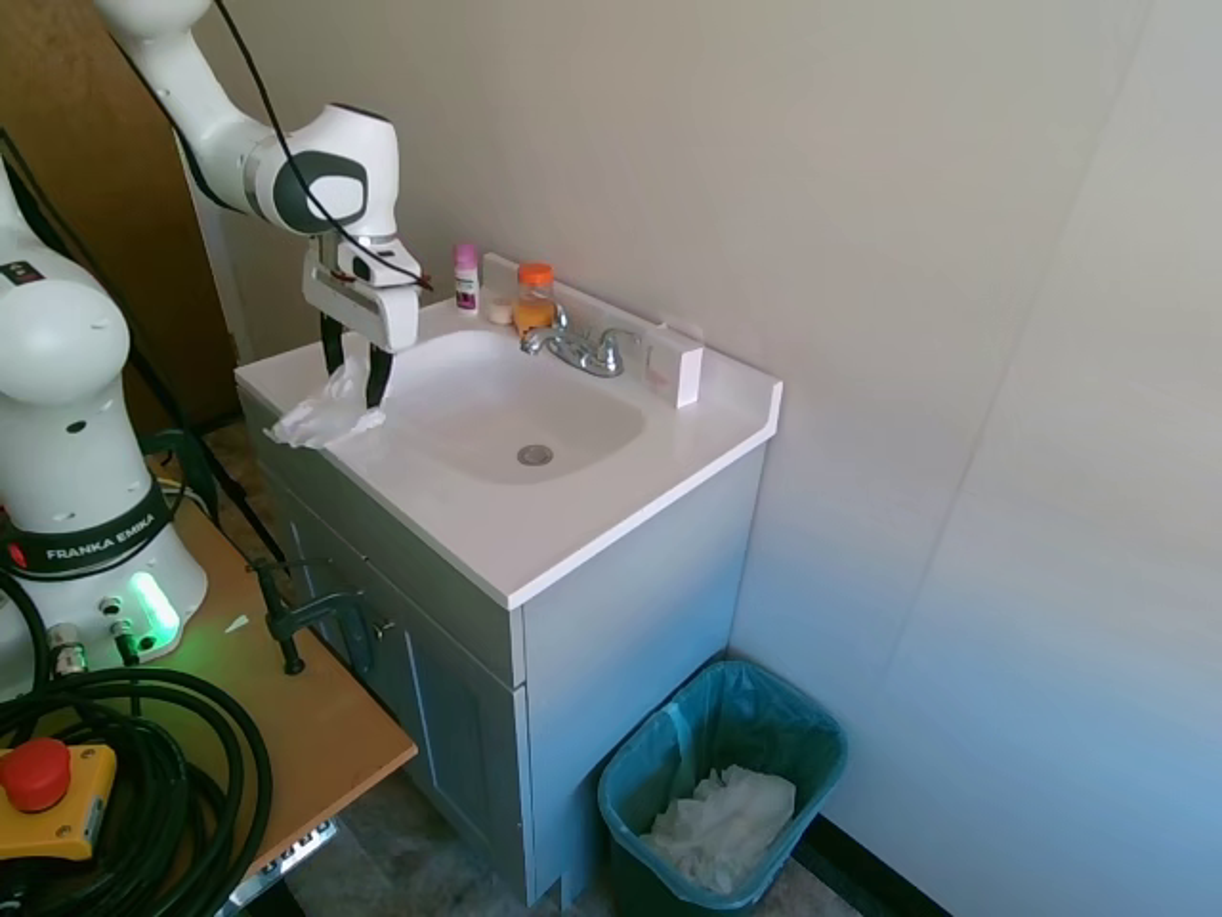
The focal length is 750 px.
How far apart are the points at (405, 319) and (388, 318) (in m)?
0.023
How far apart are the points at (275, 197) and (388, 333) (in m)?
0.186
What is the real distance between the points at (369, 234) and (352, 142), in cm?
10.1
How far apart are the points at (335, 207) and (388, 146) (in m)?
0.104
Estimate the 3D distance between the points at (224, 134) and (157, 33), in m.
0.168
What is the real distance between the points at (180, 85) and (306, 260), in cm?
25.6
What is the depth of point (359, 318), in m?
0.912
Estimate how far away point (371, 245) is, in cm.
87.0
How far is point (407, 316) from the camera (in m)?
0.885
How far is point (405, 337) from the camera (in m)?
0.894
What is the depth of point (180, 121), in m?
0.754
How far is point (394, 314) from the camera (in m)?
0.871
